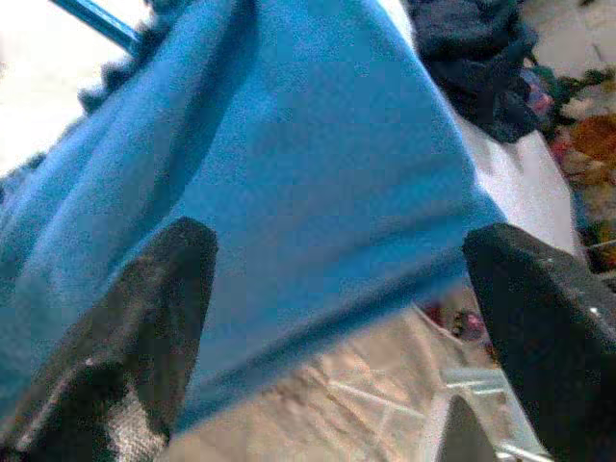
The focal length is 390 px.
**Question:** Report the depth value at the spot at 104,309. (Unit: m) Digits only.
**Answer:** 0.063

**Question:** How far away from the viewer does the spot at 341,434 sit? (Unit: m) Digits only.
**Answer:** 1.004

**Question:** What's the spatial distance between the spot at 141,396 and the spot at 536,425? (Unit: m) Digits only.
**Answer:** 0.072

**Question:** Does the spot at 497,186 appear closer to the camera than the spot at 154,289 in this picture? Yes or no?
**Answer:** no

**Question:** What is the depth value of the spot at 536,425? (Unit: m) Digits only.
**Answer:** 0.075

